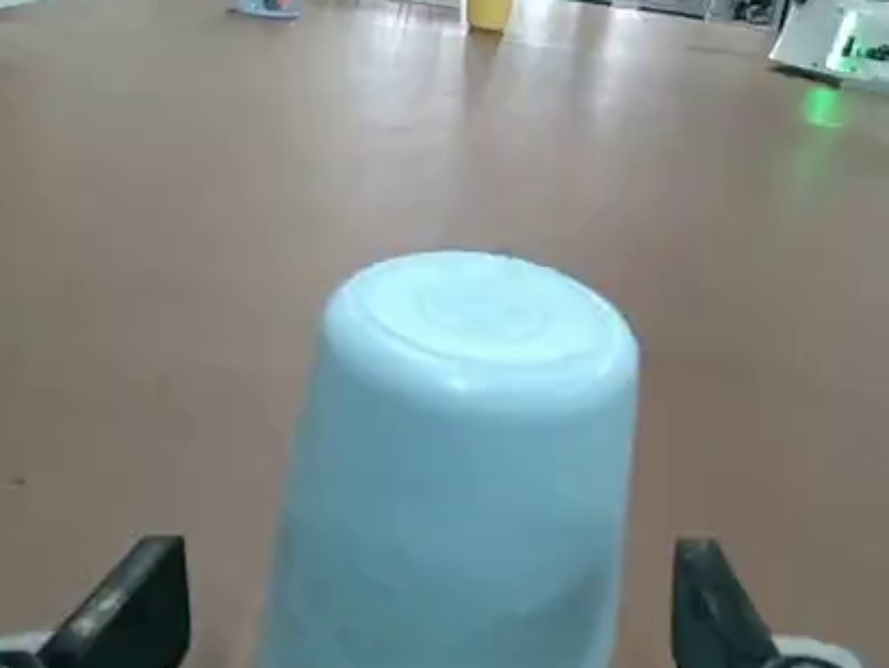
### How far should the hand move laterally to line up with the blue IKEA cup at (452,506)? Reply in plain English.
The arm's lateral step to align the jaws with the blue IKEA cup at (452,506) is 0.4 centimetres to the right.

